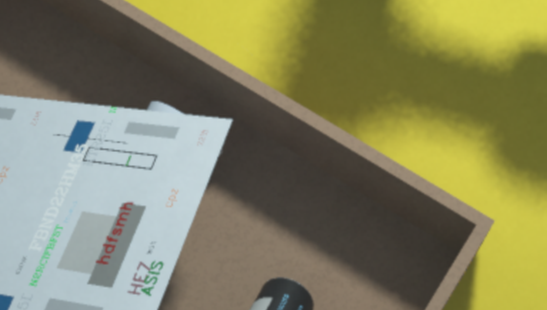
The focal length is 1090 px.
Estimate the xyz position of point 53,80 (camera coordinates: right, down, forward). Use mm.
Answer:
(-225, -76, 1150)

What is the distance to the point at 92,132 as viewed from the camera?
991 millimetres

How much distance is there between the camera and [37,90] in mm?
1147

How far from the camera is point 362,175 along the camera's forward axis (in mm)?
1037

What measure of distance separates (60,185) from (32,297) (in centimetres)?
10.7

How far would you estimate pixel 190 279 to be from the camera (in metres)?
1.078

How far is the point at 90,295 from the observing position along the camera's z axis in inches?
35.29

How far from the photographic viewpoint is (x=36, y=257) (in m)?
0.934

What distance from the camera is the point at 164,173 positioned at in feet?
3.083

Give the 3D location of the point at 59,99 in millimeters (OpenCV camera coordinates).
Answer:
(-218, -57, 1143)

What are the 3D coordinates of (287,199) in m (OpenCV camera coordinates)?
(0.014, 0.044, 1.097)

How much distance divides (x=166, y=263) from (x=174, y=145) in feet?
0.378

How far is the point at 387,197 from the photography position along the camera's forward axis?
3.455ft

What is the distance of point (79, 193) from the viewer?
0.958 meters
